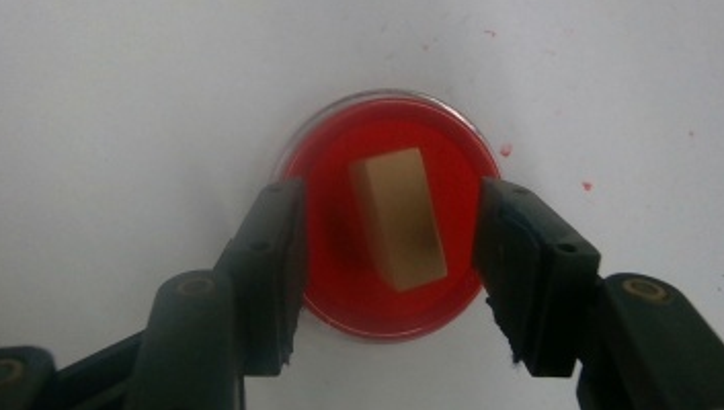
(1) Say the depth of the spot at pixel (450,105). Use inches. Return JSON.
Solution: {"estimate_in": 6.2}
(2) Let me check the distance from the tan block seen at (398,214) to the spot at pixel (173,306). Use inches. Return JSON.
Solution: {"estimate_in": 2.6}
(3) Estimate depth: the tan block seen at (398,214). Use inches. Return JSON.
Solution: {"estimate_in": 4.7}
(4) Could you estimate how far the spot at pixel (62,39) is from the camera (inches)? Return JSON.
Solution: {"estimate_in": 4.9}
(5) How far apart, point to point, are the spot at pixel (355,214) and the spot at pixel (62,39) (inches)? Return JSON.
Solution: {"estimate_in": 3.9}
